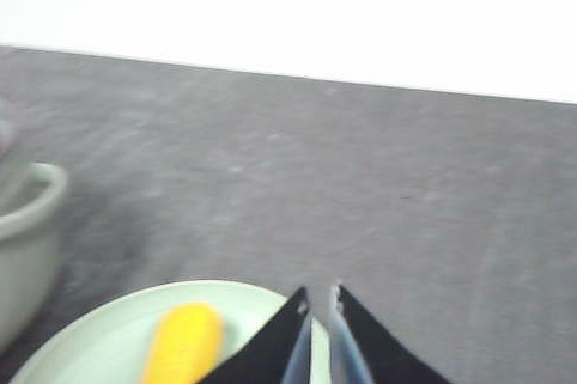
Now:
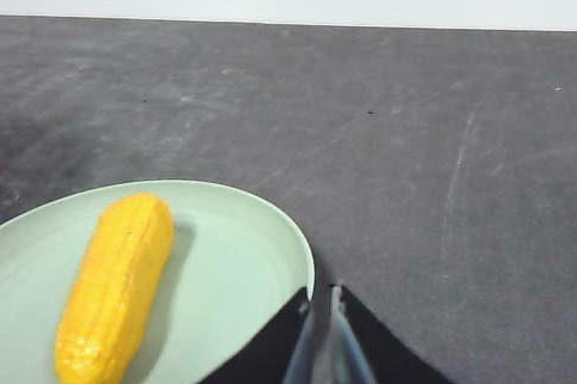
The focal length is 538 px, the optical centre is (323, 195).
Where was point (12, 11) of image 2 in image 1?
[76, 50]
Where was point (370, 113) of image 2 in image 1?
[406, 198]
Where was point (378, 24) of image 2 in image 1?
[420, 86]
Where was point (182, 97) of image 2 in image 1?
[232, 167]
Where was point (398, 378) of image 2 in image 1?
on the gripper
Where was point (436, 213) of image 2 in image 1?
[460, 326]
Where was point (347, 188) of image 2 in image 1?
[379, 288]
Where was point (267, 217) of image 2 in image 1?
hidden
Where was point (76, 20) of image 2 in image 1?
[135, 65]
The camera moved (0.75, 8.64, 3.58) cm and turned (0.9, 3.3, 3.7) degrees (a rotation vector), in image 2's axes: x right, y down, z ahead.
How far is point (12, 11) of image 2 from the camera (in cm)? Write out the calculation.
In image 1: (76, 50)
Lens distortion: small
Without the rotation = (76, 50) rotated by (-0.9, -3.3, -3.7) degrees = (30, 73)
Parallax in y = 73 - 11 = 62 px
Pixels from centre = 73 - 195 = -122 px
Depth = (focal length * move down - pixels from centre * move ahead) / parallax = (538 * 8.64 - (-122) * 3.58) / 62 = (4648.32 - (-436.76)) / 62 = 5085.08 / 62 = 82.0 cm
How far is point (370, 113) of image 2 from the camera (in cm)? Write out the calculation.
In image 1: (406, 198)
Lens distortion: small
Without the rotation = (406, 198) rotated by (-0.9, -3.3, -3.7) degrees = (375, 202)
Parallax in y = 202 - 113 = 89 px
Pixels from centre = 202 - 195 = 7 px
Depth = (focal length * move down - pixels from centre * move ahead) / parallax = (538 * 8.64 - 7 * 3.58) / 89 = (4648.32 - 25.06) / 89 = 4623.26 / 89 = 51.9 cm
